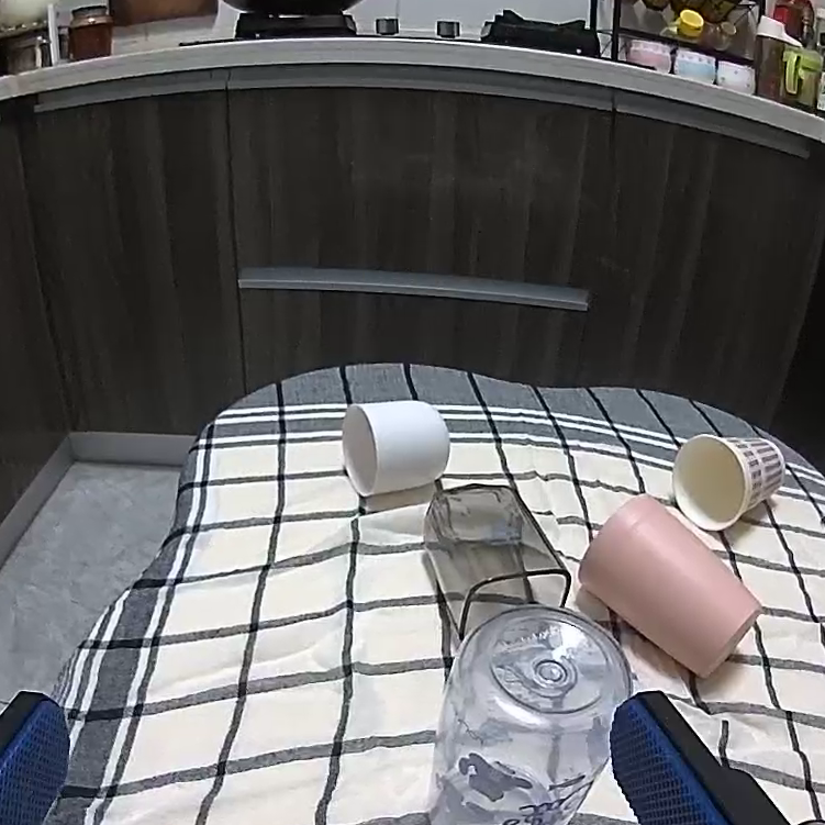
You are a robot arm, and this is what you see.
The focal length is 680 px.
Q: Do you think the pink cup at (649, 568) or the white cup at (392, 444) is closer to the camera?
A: Going with the pink cup.
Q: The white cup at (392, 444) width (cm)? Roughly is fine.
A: About 8 centimetres across.
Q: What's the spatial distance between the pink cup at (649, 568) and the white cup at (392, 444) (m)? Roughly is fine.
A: About 0.20 metres apart.
